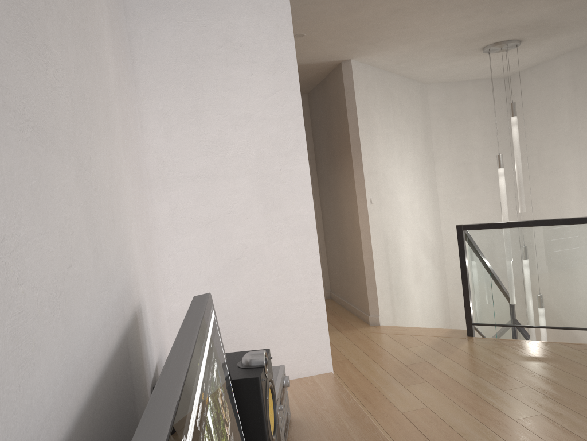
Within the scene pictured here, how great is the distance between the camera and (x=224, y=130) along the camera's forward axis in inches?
74.2

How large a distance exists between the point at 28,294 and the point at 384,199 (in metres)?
5.23

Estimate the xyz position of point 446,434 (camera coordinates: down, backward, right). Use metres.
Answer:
(1.21, -2.88, 0.87)

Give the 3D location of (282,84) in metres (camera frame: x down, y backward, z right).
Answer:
(-0.51, -1.92, -0.04)

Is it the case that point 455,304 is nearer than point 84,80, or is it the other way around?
point 84,80

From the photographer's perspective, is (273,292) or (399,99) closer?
(273,292)

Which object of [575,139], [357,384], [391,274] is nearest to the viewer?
[357,384]

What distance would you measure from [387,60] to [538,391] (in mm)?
3456

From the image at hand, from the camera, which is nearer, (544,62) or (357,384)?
(357,384)

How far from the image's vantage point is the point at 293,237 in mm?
1949

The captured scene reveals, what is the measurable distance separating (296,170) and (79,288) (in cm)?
140

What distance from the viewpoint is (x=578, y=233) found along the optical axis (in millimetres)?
3981

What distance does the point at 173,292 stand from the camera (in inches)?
73.5

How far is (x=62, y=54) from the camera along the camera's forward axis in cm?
67

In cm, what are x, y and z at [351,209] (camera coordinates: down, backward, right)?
(-12, -541, 62)

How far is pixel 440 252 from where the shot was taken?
694 cm

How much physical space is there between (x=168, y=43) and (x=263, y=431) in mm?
1368

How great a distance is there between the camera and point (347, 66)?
5.09m

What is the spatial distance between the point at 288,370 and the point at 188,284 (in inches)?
20.0

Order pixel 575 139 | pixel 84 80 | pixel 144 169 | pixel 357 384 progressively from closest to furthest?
1. pixel 84 80
2. pixel 144 169
3. pixel 357 384
4. pixel 575 139

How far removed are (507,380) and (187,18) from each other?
3.10m

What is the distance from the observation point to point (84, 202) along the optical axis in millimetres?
689

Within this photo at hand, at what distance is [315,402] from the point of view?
1733 mm
